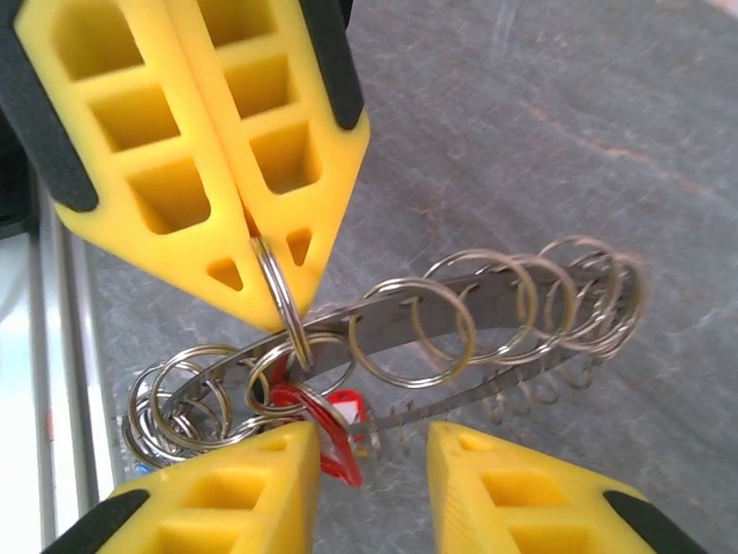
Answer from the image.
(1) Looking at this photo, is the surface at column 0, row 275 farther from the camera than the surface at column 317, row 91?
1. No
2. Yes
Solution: 2
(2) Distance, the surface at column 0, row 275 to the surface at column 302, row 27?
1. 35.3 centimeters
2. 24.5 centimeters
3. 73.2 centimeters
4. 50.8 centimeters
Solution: 1
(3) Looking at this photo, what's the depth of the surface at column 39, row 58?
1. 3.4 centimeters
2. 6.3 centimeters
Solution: 2
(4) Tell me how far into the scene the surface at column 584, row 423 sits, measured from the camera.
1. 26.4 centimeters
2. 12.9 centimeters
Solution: 1
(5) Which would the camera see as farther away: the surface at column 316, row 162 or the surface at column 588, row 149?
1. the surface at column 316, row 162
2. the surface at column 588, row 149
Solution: 2
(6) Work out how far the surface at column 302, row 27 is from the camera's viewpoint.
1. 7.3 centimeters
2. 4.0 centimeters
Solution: 1
